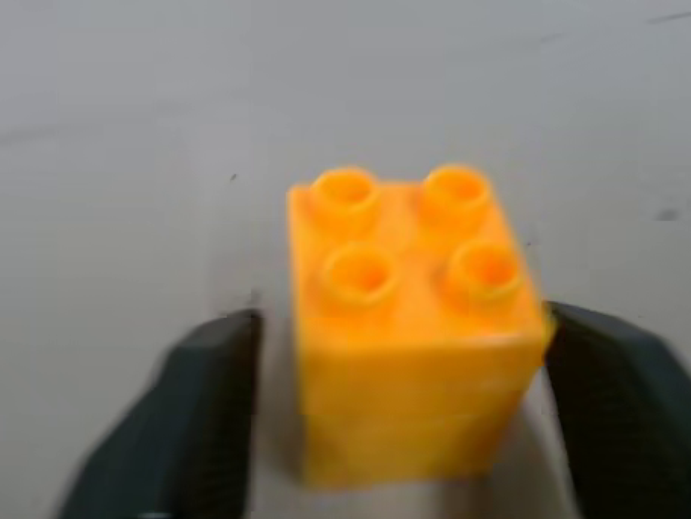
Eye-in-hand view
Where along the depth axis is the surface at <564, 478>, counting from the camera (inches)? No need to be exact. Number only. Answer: 4
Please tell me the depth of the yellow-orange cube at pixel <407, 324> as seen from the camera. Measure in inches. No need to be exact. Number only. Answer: 3
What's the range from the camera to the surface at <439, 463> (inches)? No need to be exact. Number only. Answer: 4
